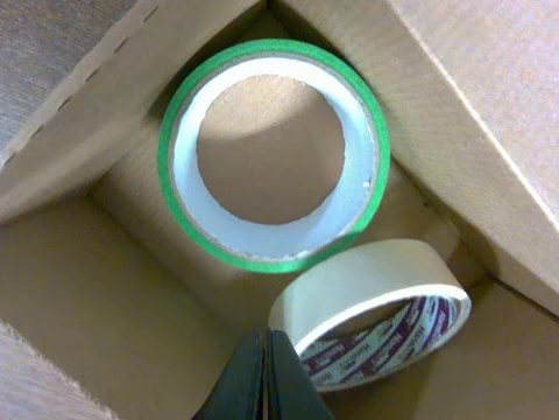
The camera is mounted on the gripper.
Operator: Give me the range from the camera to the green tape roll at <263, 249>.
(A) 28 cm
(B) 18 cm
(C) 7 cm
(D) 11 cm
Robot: (B) 18 cm
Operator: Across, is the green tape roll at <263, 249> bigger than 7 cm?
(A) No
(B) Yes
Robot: (B) Yes
